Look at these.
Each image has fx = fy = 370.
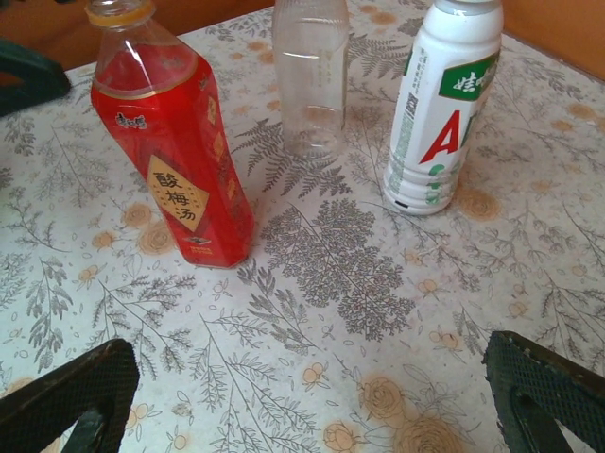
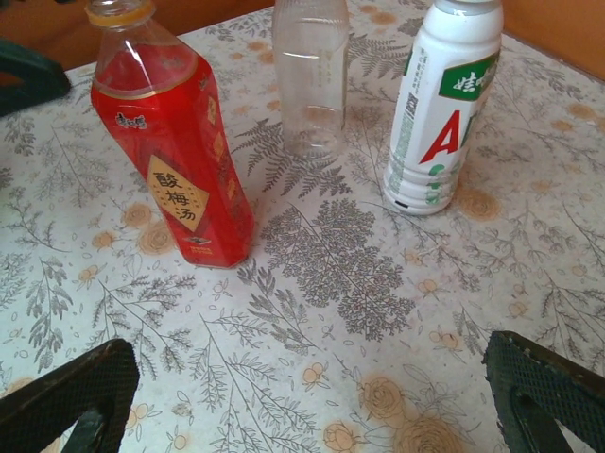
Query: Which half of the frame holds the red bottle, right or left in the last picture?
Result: left
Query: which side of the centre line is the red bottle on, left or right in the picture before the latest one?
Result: left
